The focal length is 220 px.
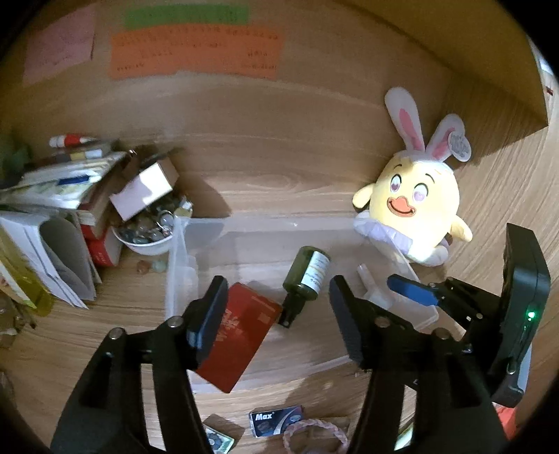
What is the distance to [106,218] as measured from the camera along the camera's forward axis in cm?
19.3

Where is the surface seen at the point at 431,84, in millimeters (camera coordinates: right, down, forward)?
(269, -250, 245)

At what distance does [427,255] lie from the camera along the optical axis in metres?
0.246

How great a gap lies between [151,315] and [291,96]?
311mm

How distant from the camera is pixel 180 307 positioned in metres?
0.162

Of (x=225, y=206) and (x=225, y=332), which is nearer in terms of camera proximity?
(x=225, y=332)

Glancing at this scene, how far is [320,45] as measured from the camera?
7.66 inches

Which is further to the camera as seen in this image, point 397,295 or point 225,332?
point 397,295

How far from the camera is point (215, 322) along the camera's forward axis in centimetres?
9.0

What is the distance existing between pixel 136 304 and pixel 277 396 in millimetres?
184

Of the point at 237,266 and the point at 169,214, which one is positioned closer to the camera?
the point at 169,214

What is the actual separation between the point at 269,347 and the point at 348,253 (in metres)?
0.189

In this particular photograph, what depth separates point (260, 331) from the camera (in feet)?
0.544

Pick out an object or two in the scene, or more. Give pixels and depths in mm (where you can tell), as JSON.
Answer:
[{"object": "blue Max box", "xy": [276, 419]}, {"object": "clear plastic bin", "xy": [182, 265]}, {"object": "pink cord", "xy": [314, 433]}, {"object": "black cap", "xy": [293, 307], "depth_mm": 215}, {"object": "red box", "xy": [245, 335], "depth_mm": 156}]

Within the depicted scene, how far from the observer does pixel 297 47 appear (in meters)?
0.193

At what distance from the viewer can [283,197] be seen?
0.350 metres

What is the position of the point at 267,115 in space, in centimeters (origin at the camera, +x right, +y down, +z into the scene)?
(-1.6, -14.2, 25.1)

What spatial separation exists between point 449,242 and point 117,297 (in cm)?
52.2
